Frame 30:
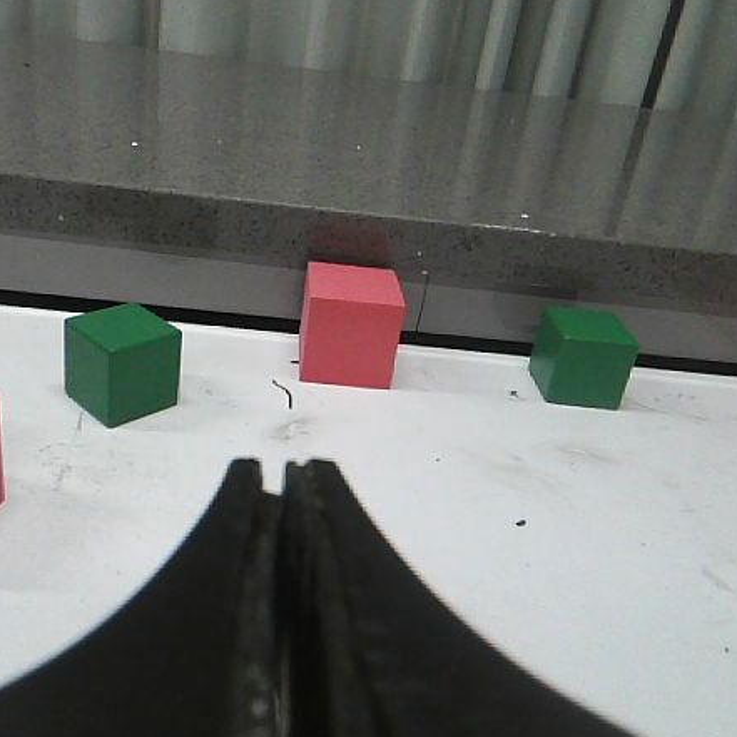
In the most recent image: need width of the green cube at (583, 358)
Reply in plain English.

Maybe 65 millimeters.

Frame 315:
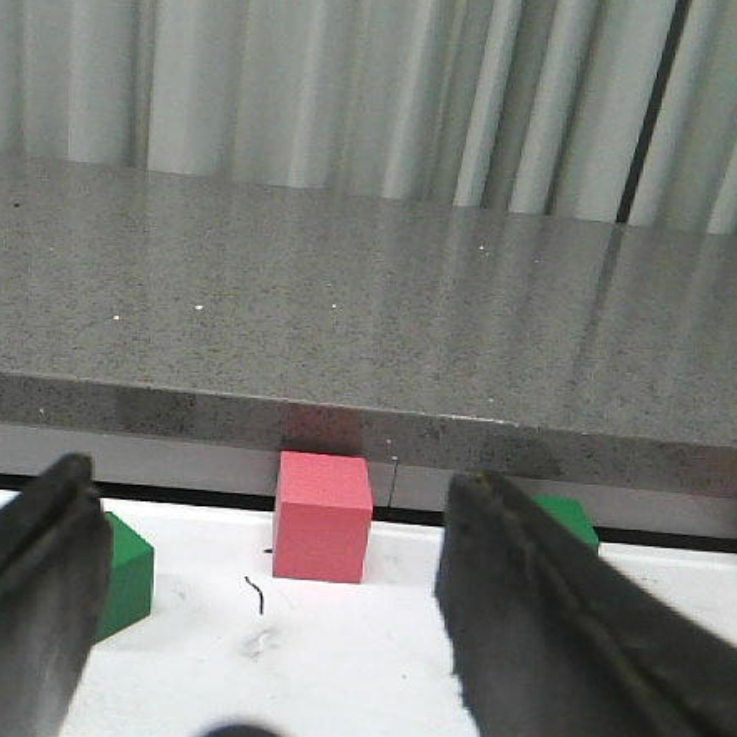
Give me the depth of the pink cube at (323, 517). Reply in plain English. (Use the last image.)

522 millimeters or so.

